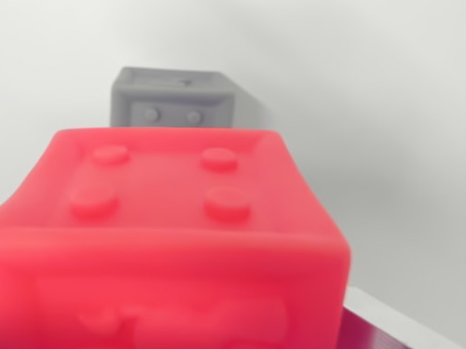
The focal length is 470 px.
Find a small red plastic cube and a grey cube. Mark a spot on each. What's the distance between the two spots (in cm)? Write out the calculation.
Small red plastic cube: pixel (177, 265), depth ≈ 7.2 cm
Grey cube: pixel (150, 98), depth ≈ 20.6 cm
Gap across the image ≈ 3.7 cm
Depth gap = 20.6 - 7.2 = 13.4 cm
Straight-line distance = sqrt(gap across the image^2 + depth gap^2) = sqrt(3.7^2 + 13.4^2) = 13.9 cm
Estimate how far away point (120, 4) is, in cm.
24.5
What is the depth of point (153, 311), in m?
0.07
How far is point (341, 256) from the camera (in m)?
0.07
